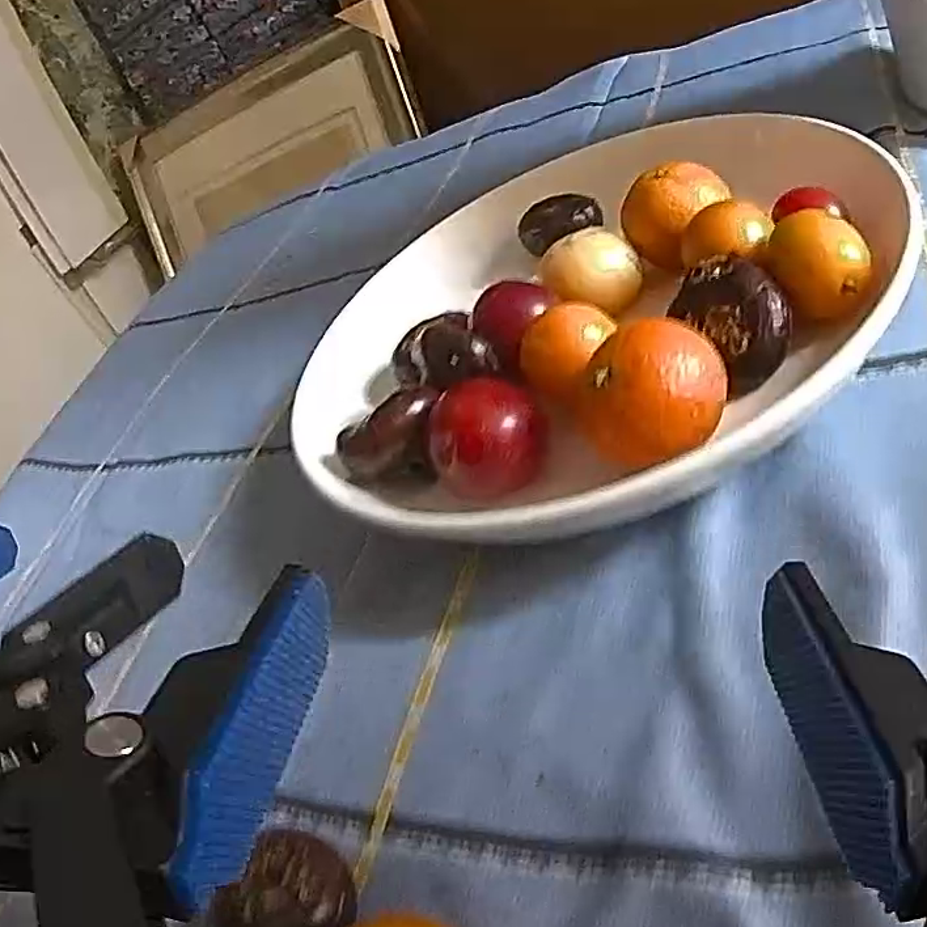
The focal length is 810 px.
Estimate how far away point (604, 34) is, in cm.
113.1
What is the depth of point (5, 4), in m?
1.194
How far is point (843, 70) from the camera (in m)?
0.449
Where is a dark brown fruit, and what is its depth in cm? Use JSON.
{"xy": [286, 897], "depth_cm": 16.2}
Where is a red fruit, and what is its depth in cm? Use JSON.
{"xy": [489, 436], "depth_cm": 24.8}
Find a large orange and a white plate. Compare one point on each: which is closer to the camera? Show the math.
Large orange: pixel (652, 390), depth: about 22.5 cm
White plate: pixel (885, 174), depth: about 28.1 cm
Compare the depths: 22.5 < 28.1
Closer: large orange
